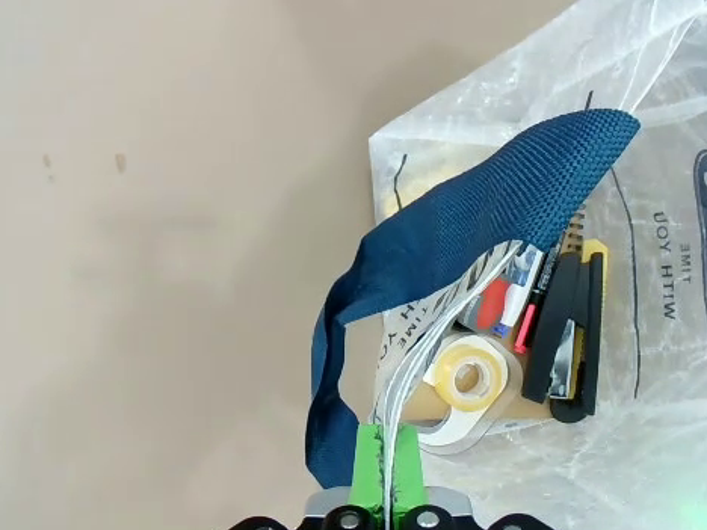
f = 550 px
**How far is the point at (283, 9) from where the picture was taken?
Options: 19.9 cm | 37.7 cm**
37.7 cm

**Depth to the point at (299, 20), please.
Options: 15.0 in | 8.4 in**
15.0 in

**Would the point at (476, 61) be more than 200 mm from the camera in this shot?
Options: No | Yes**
Yes

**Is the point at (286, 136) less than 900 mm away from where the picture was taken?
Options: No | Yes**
Yes

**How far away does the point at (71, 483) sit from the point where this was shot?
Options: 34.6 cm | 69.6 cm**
34.6 cm

